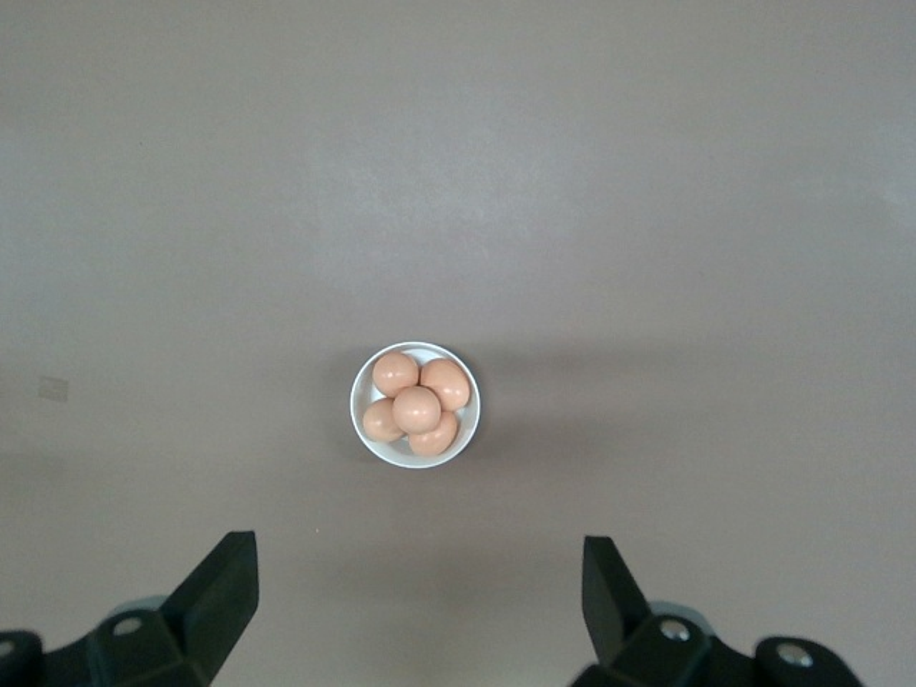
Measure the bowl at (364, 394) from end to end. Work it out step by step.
Actual size: about 12.0 cm
Opposite edges: (351, 405), (480, 405)
Apparent size = 480 - 351 = 129 px
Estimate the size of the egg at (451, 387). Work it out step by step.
Actual size: about 5.3 cm
Opposite edges: (428, 362), (466, 404)
Apparent size = sqrt((466 - 428)^2 + (404 - 362)^2) = 57 px
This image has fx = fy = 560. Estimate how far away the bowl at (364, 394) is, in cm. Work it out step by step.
Distance = focal length * actual size / apparent size = 560 * 12.0 / 129 = 52.1 cm
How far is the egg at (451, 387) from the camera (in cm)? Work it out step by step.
Distance = focal length * actual size / apparent size = 560 * 5.3 / 57 = 52.1 cm
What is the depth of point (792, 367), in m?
0.546
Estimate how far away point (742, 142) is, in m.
0.516
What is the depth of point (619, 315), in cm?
54.0
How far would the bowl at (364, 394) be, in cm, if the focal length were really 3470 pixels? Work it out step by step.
Distance = focal length * actual size / apparent size = 3470 * 12.0 / 129 = 322.8 cm
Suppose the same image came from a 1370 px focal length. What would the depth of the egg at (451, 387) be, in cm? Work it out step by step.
Distance = focal length * actual size / apparent size = 1370 * 5.3 / 57 = 127.4 cm
